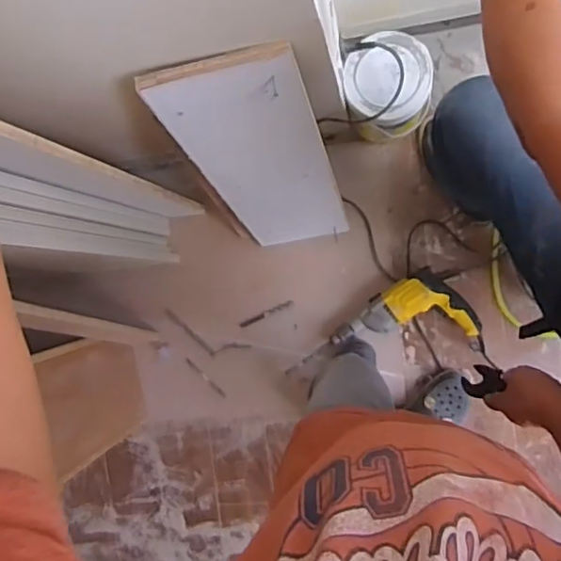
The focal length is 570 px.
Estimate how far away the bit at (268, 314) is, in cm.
138.9
